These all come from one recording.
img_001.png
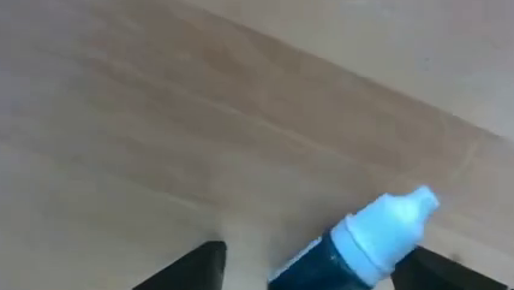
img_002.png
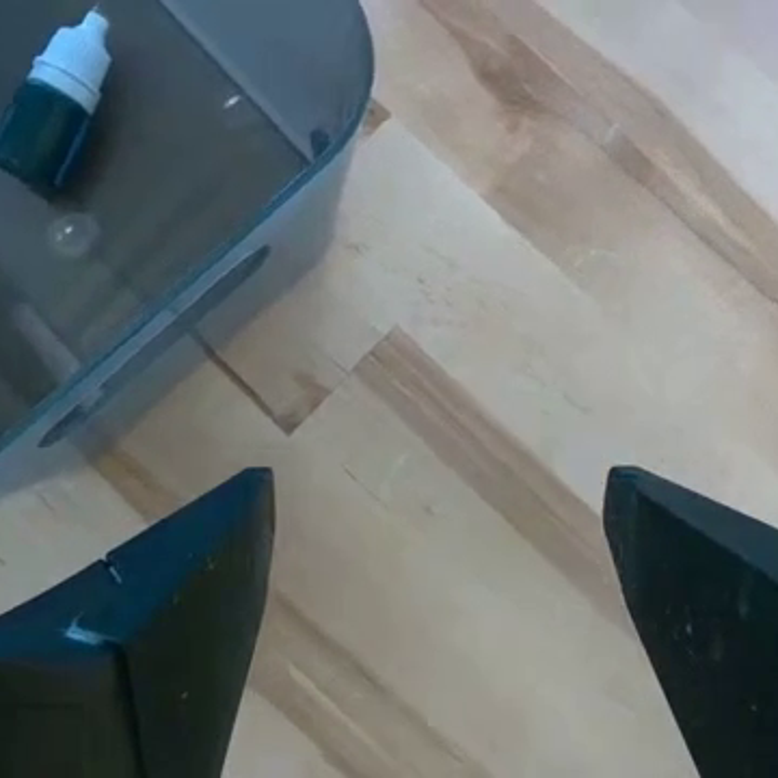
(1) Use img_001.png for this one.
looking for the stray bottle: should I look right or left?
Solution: Right
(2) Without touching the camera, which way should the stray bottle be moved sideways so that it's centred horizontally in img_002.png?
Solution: Right
